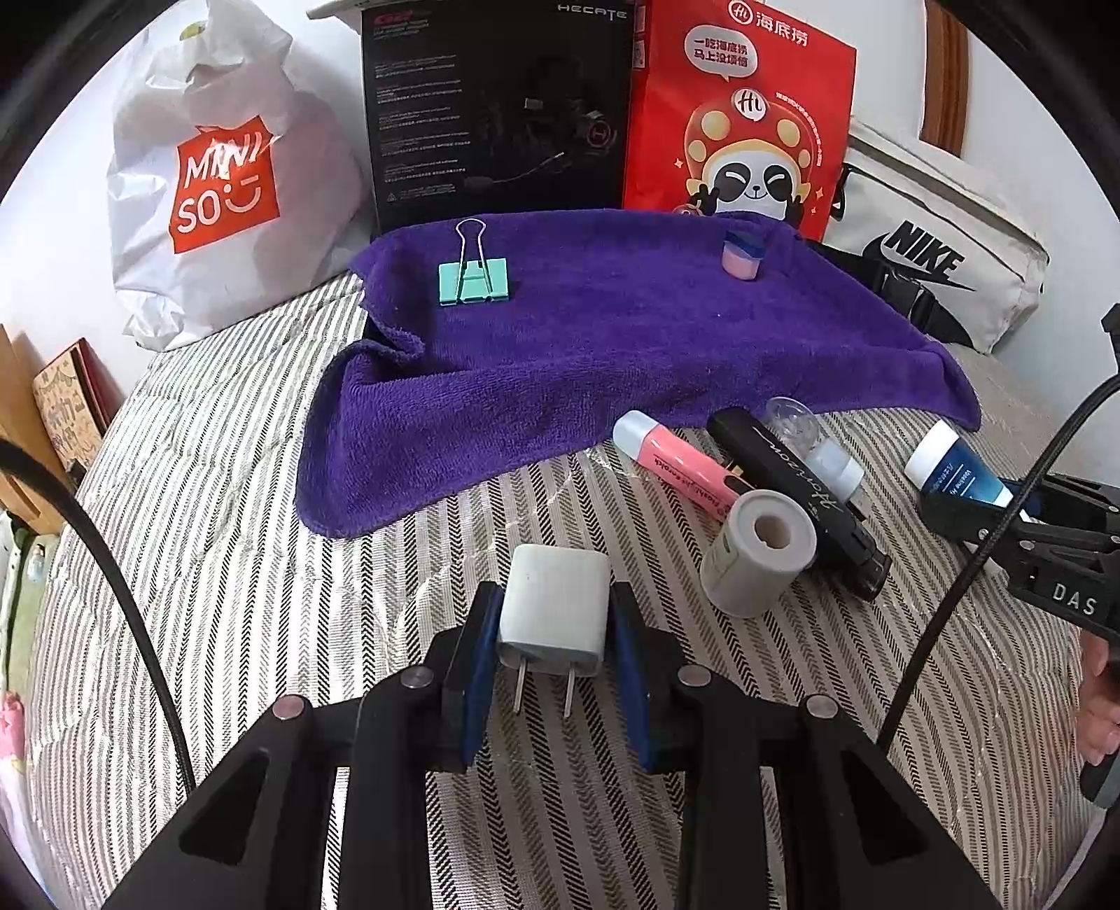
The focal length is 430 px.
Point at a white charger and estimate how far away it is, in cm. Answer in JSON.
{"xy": [558, 589], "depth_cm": 10.3}
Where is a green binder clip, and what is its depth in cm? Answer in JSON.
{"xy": [480, 279], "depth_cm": 23.2}
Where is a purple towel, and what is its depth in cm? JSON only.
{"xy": [620, 314], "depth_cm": 22.9}
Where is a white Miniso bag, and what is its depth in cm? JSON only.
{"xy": [239, 250], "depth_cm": 20.2}
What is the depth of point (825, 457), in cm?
14.0
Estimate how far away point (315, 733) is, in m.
0.06
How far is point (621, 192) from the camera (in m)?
0.30
